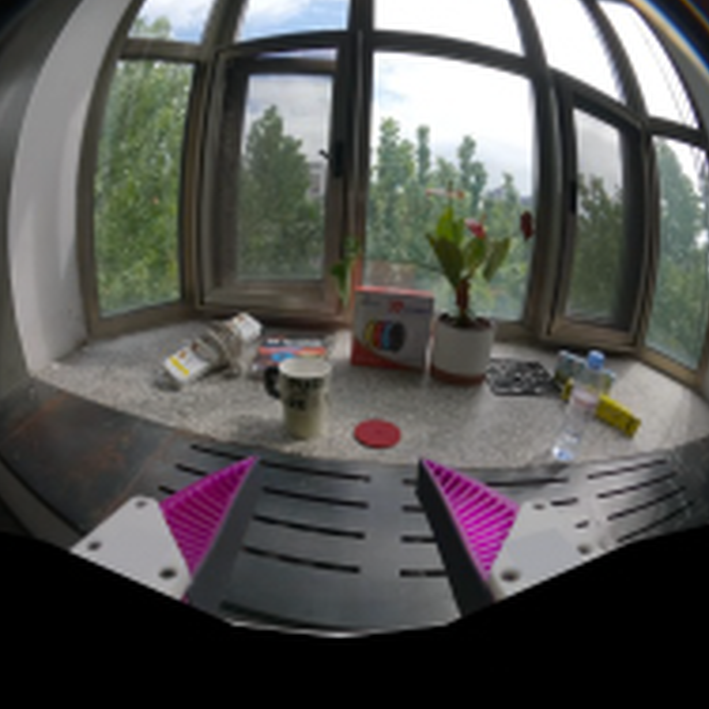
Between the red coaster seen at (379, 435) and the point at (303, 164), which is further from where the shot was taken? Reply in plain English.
The point at (303, 164) sits farther back.

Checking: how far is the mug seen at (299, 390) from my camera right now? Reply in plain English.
It's roughly 551 millimeters from the lens.

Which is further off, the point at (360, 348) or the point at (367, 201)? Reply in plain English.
The point at (367, 201) lies farther out.

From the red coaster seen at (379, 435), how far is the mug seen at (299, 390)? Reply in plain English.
Estimated: 177 millimeters.

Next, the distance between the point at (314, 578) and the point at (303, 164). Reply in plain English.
About 1163 millimeters apart.

